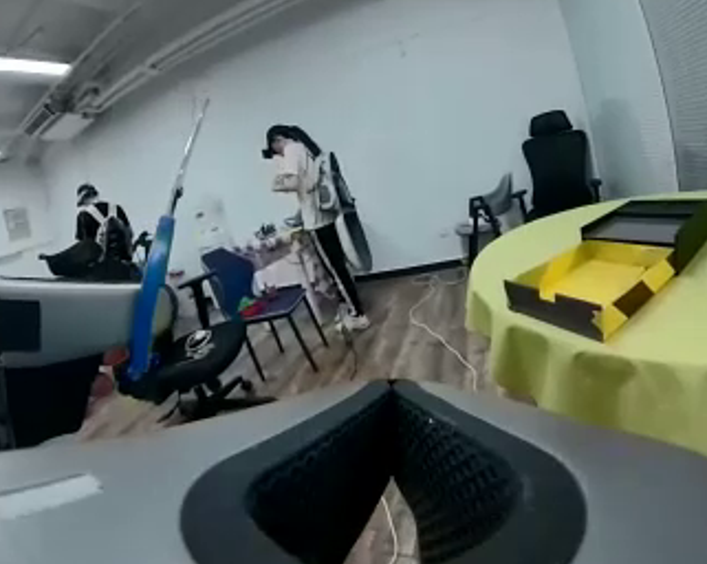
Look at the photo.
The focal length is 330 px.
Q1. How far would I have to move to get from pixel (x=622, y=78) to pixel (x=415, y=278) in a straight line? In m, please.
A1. 2.27 metres

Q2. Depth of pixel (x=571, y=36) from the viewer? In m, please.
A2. 1.71 metres

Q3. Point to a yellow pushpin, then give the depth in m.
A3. no yellow pushpin in this image

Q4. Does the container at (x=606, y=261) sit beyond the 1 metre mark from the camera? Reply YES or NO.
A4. NO

